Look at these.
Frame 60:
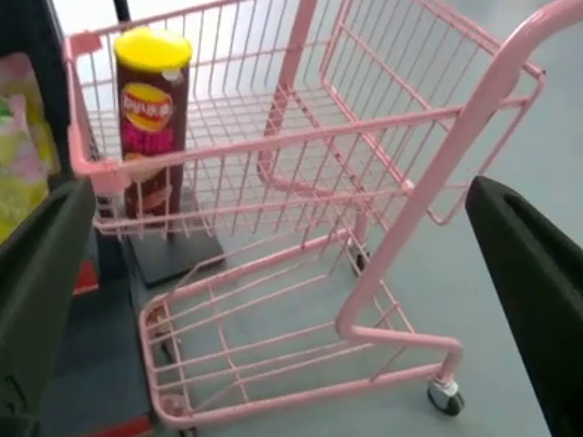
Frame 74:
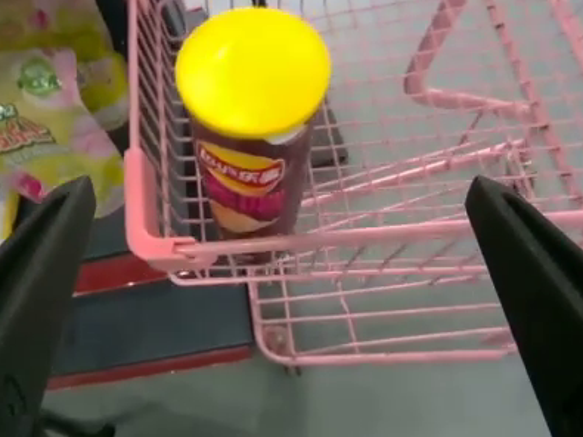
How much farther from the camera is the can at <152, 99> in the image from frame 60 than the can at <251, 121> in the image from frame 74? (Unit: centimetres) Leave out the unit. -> 20.6
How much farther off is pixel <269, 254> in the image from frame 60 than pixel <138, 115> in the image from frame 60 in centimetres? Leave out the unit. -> 85.8
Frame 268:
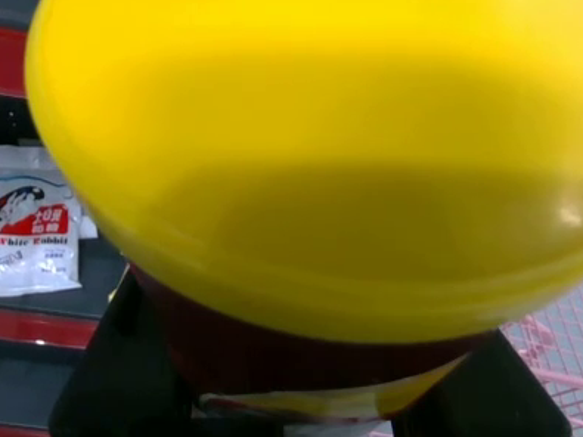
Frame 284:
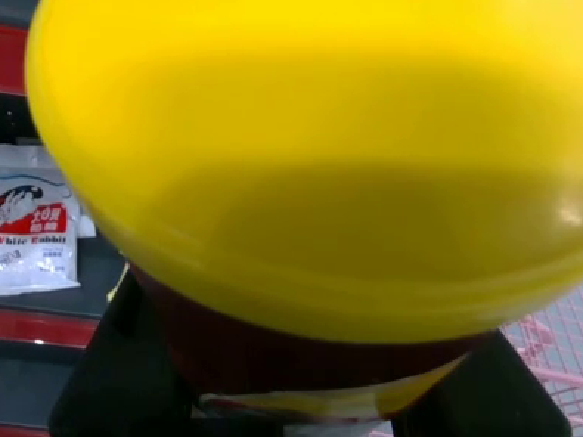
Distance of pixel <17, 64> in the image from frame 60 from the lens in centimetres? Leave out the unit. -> 59.6
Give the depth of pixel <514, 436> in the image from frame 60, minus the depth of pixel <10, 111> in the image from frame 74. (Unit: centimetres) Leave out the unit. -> 68.0
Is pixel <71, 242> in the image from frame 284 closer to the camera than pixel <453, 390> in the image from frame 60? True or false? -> True
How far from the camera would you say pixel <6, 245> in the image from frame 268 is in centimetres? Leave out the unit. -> 58.7
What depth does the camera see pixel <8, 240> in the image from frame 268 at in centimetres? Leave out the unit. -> 59.0
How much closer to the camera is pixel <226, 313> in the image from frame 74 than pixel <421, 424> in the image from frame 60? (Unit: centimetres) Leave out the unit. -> 19.4
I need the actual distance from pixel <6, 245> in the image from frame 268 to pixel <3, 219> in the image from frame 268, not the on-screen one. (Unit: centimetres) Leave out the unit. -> 3.7
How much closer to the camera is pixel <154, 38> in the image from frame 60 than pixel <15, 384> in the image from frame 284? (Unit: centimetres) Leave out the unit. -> 45.8
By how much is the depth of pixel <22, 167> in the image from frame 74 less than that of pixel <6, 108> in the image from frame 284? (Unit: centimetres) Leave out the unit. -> 22.4
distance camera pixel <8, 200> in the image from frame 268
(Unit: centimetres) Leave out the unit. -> 60.8
